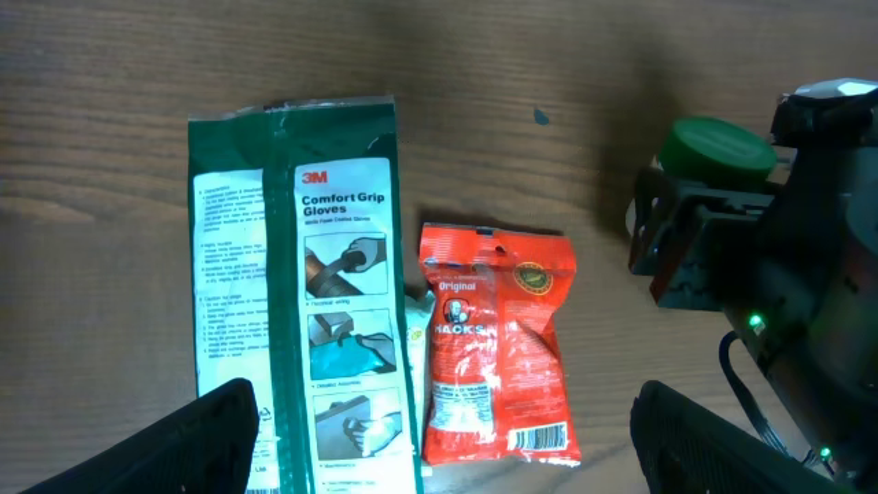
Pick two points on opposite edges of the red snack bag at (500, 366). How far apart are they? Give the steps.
Real size ≈ 15.3 cm
Edge pixels: (497, 229), (502, 456)
Apparent size = √((502 − 497)² + (456 − 229)²) = 227 px
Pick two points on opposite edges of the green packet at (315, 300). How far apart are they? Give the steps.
Real size ≈ 13.2 cm
Edge pixels: (193, 309), (402, 294)
Apparent size = √((402 − 193)² + (309 − 294)²) = 210 px
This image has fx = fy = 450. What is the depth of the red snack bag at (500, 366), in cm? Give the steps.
Depth = focal length × real size ÷ apparent size = 450 × 15.3 ÷ 227 = 30.3 cm
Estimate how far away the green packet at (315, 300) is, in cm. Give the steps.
Depth = focal length × real size ÷ apparent size = 450 × 13.2 ÷ 210 = 28.3 cm
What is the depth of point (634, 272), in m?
0.276
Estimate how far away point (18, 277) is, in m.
0.271
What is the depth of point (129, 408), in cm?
27.7
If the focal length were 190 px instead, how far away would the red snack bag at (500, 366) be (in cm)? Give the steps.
Depth = focal length × real size ÷ apparent size = 190 × 15.3 ÷ 227 = 12.8 cm
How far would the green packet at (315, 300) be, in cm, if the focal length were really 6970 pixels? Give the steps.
Depth = focal length × real size ÷ apparent size = 6970 × 13.2 ÷ 210 = 438.1 cm
